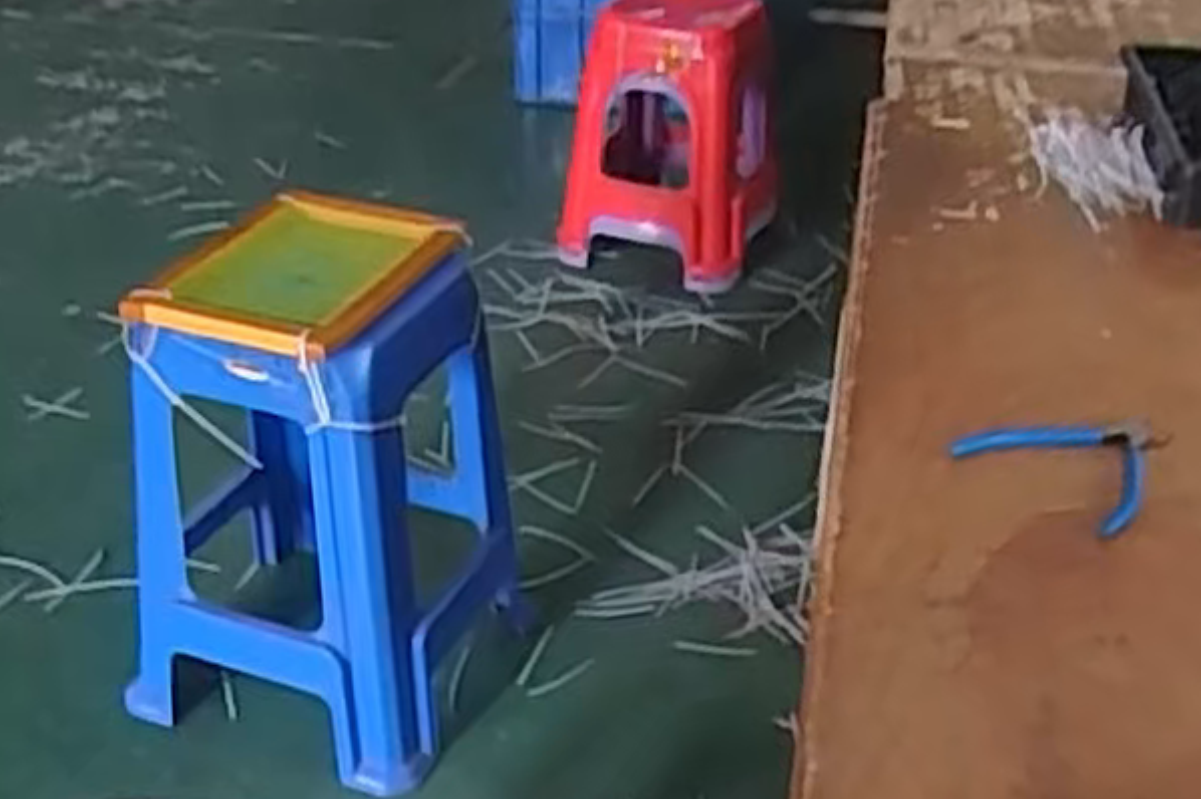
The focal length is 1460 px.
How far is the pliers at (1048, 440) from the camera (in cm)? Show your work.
Opposite edges: (953, 440), (1127, 529)
True size across the view ≈ 12.8 cm
Size in the image = sqrt((1127 - 953)^2 + (529 - 440)^2) = 195 px
Depth = focal length * true size / size in the image = 1460 * 12.8 / 195 = 95.8 cm
